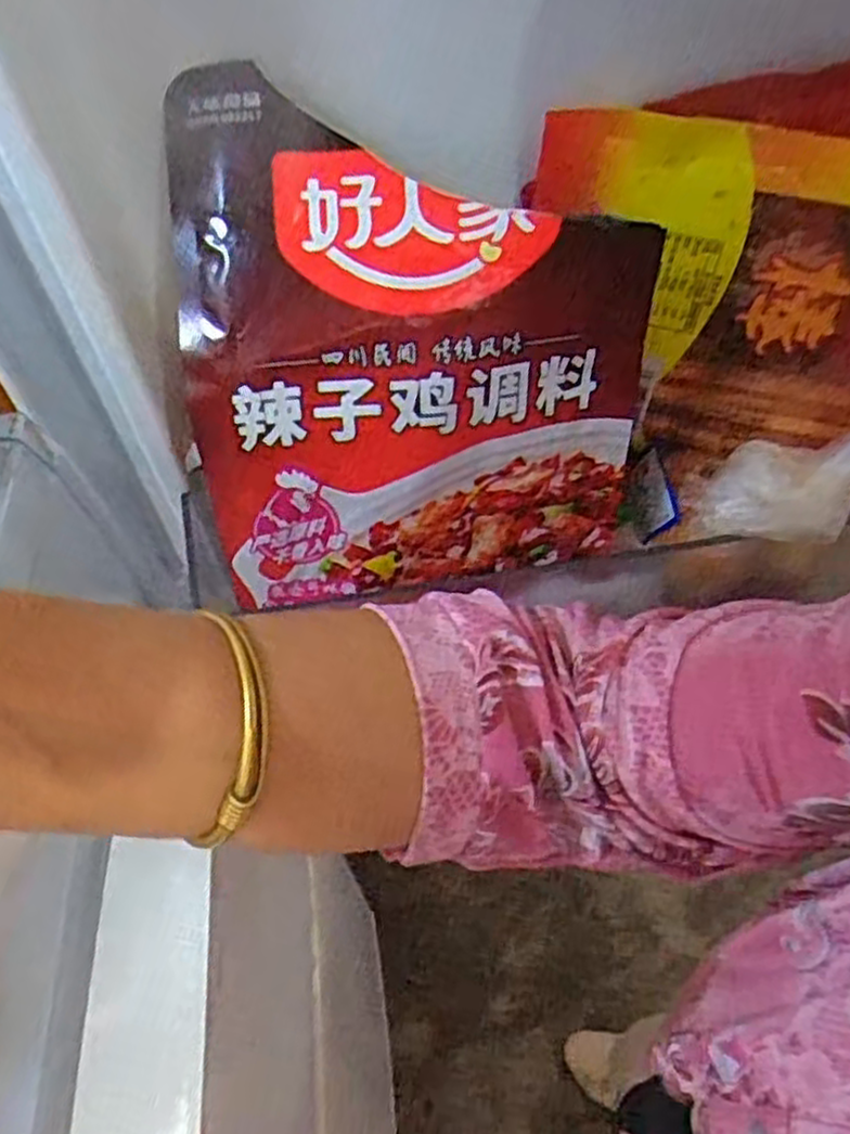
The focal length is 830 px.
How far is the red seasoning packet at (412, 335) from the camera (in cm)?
29.7
